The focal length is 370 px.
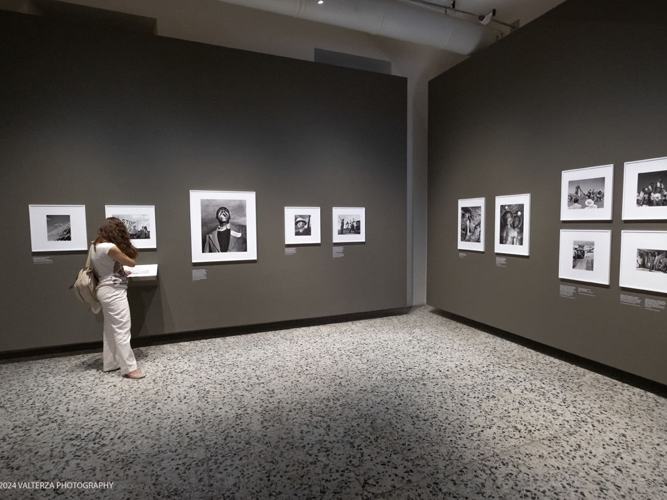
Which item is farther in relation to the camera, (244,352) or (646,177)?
(244,352)

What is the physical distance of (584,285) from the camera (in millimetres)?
4763

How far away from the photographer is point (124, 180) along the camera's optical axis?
18.9 feet

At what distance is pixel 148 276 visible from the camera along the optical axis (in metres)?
5.48

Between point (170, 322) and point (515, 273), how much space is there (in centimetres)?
561

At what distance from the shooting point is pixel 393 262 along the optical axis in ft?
24.8

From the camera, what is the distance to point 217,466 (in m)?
3.06

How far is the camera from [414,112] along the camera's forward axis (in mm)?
8571

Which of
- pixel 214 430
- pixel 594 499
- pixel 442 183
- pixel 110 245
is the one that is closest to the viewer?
pixel 594 499

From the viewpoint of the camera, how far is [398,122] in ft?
24.4

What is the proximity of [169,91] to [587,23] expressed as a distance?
5.96 meters

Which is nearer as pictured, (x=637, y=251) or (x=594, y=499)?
(x=594, y=499)

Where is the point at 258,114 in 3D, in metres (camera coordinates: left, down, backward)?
(1.28, -2.35, -6.42)

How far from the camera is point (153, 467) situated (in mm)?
3076

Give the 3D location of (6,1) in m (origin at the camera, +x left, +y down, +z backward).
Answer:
(5.13, -3.91, -6.01)

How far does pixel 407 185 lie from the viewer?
8.20 m

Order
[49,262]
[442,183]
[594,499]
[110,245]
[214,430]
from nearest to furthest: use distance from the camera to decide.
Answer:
[594,499]
[214,430]
[110,245]
[49,262]
[442,183]

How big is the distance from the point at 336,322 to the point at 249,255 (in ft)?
7.39

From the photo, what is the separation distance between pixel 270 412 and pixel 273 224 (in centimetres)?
349

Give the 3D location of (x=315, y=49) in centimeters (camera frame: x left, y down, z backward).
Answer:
(35, -417, -770)

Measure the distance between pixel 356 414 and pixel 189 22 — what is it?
286 inches

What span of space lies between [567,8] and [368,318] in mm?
5973

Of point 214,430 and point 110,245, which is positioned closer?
point 214,430
